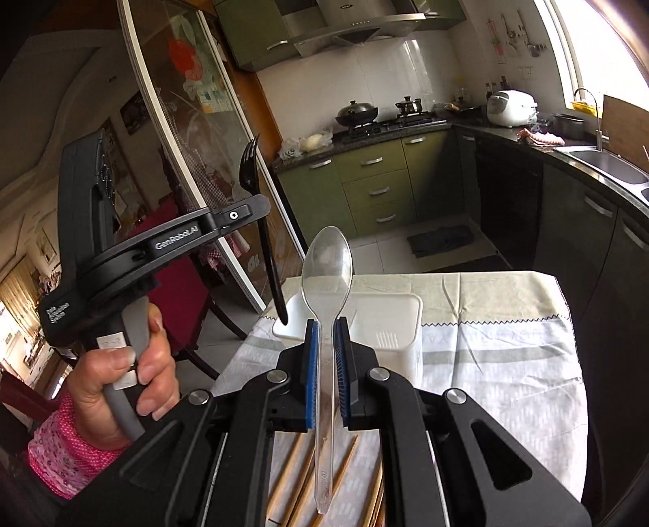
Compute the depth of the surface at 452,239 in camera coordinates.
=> 1.60 m from the camera.
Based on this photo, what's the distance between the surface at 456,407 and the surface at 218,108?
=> About 1.47 m apart.
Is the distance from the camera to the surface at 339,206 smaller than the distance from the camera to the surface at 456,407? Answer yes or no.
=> no
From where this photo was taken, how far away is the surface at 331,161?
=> I'd estimate 1.56 m.
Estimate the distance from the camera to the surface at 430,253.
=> Its depth is about 1.61 m.
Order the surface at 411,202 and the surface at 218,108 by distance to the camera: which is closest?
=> I'd say the surface at 218,108.
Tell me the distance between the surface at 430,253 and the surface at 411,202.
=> Roughly 0.40 m in a straight line.
